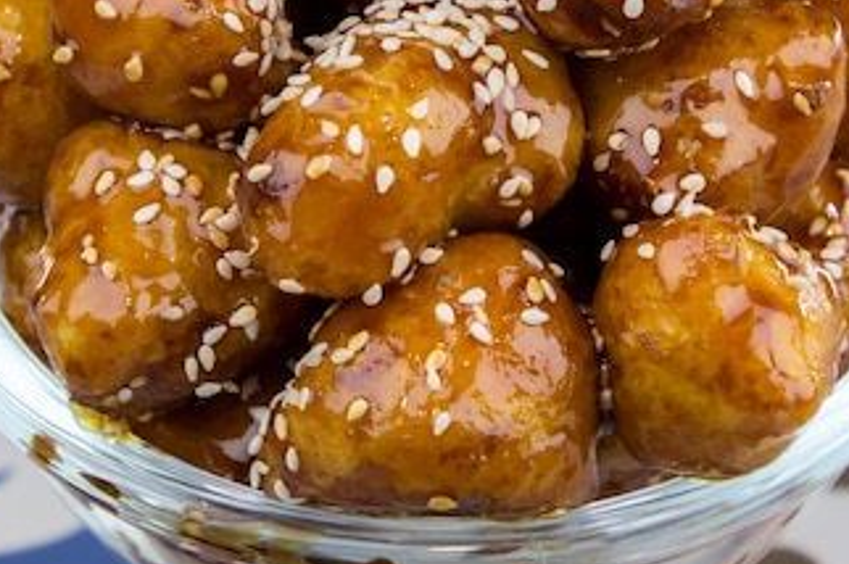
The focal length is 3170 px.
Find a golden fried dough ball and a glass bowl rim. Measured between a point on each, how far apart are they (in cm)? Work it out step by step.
Golden fried dough ball: at (444, 394), depth ≈ 30.7 cm
Glass bowl rim: at (235, 502), depth ≈ 31.8 cm
Difference in the image plane ≈ 2.4 cm
Depth difference = 31.8 - 30.7 = 1.1 cm
Total distance = √(difference in the image plane² + depth difference²) = √(2.4² + 1.1²) = 2.6 cm
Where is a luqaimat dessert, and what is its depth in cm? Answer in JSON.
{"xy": [449, 117], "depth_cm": 31.2}
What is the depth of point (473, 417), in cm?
30.6
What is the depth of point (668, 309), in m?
0.308
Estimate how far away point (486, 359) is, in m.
0.307
